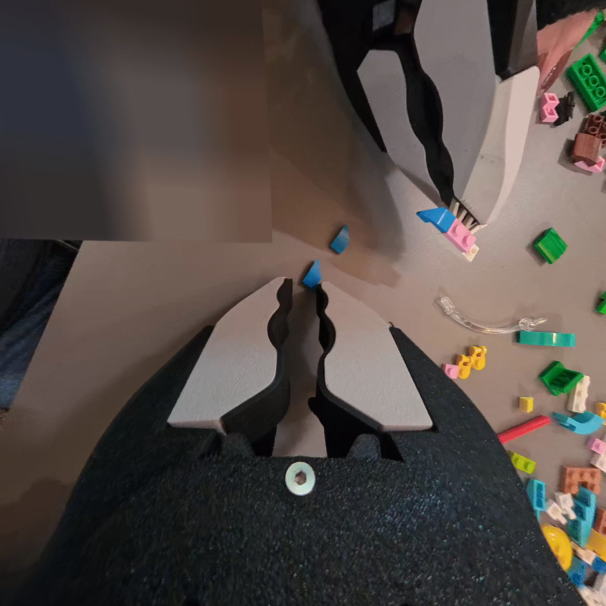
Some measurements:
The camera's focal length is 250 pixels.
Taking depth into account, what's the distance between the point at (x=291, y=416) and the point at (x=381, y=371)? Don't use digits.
Three inches
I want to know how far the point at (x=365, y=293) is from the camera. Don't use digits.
Six inches
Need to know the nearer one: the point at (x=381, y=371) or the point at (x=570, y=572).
The point at (x=381, y=371)
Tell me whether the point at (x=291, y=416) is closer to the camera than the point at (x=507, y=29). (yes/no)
No
